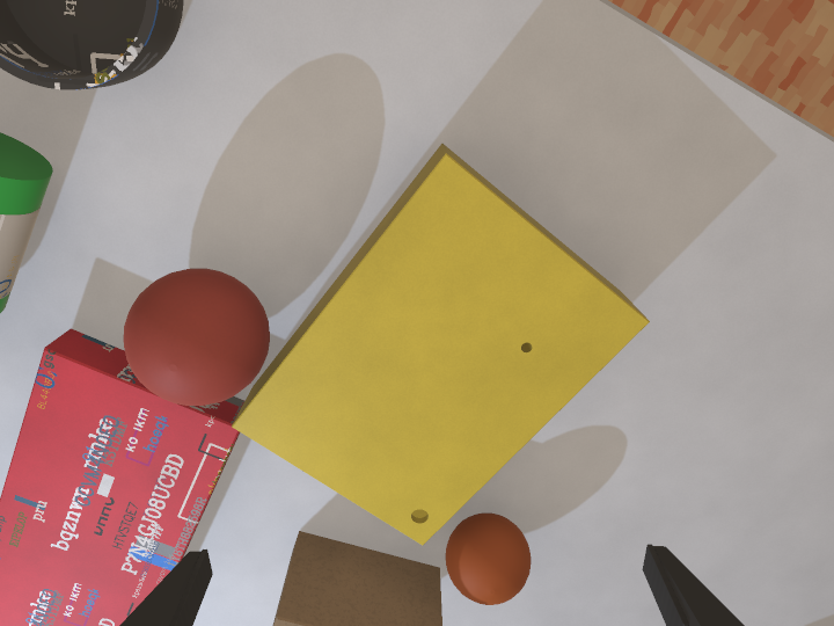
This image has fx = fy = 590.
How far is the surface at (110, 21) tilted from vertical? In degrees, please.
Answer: 90
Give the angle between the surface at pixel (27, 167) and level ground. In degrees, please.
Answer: 90
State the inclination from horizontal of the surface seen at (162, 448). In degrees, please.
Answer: 0
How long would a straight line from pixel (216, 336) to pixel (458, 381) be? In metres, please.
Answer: 0.097
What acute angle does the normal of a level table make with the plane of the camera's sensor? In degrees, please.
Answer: 68
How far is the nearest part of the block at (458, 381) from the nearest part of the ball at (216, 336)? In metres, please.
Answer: 0.004
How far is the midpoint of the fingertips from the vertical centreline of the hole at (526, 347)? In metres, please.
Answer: 0.043
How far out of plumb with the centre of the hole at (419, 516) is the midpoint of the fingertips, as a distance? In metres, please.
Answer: 0.074
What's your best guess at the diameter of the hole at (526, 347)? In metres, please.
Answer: 0.004
